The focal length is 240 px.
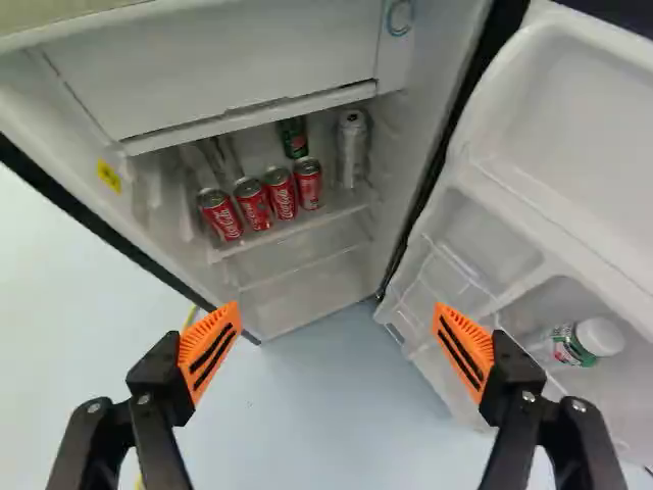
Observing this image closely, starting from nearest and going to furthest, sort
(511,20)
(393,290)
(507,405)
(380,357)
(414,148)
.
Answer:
(507,405), (511,20), (414,148), (393,290), (380,357)

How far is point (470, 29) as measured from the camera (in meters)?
0.24

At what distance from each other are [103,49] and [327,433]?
808mm

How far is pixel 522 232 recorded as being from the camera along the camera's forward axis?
25.0 centimetres

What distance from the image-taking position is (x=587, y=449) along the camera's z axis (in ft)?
0.27

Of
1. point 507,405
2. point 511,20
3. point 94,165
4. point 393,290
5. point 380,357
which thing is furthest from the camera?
point 380,357

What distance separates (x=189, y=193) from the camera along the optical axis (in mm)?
495

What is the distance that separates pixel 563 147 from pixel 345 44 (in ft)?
0.86

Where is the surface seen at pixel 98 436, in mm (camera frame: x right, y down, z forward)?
(-90, 69, 89)

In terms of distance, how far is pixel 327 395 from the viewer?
69.2 centimetres

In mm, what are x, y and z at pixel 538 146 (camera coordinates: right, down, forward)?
(210, -114, 250)

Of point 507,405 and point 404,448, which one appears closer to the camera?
point 507,405

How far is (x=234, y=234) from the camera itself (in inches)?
19.51

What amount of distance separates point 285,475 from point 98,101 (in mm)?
794

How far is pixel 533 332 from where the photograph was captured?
1.126ft

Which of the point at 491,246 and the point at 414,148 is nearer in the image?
the point at 491,246

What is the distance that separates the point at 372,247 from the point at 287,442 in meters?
0.57

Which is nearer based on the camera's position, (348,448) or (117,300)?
(348,448)

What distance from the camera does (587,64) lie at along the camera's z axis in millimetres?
187

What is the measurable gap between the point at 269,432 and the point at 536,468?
716 millimetres

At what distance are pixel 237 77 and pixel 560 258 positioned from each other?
38.3 centimetres

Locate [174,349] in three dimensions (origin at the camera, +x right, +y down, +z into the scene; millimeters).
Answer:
(-80, 47, 120)

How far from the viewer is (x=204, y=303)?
458 mm
